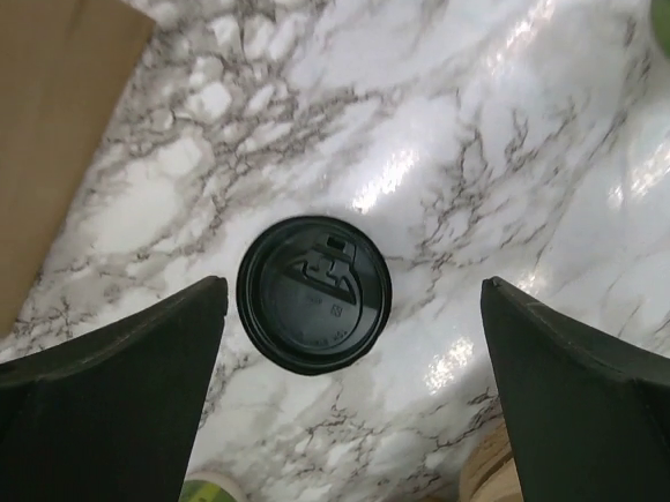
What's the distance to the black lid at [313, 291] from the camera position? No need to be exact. about 27 cm
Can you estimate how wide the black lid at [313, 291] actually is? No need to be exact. about 9 cm
